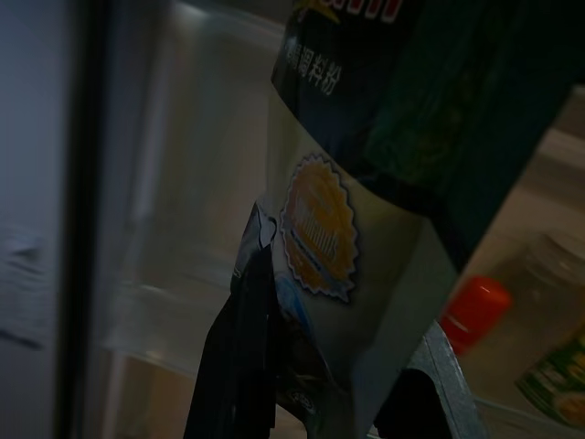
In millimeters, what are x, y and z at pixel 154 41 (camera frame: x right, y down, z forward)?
(-87, -110, 230)

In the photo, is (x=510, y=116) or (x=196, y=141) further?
(x=196, y=141)

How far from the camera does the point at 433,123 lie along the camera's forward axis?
4.9 cm

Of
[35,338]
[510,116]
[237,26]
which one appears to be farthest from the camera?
[35,338]

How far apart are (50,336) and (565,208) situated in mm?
424

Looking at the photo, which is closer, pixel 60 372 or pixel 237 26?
pixel 237 26

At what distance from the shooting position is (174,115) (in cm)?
24.6

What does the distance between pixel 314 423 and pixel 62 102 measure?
270 mm

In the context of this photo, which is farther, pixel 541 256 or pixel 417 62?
pixel 541 256

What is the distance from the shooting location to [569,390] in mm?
241

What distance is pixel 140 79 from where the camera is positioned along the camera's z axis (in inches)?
9.36

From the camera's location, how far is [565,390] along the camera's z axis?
0.792 feet

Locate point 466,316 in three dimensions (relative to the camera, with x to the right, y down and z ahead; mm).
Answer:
(113, 64, 244)

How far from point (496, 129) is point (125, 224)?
0.27m

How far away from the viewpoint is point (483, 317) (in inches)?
9.38

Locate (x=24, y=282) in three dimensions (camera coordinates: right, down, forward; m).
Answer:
(-0.225, 0.052, 0.307)

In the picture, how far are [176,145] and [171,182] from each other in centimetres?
2.7

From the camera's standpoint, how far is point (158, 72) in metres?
0.24

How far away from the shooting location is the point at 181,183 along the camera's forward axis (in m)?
0.26

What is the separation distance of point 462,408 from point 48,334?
0.37 metres

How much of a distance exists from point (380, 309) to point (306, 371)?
2.1cm

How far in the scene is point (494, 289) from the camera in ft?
0.78

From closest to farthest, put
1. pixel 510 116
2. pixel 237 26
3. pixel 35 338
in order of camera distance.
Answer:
pixel 510 116 → pixel 237 26 → pixel 35 338
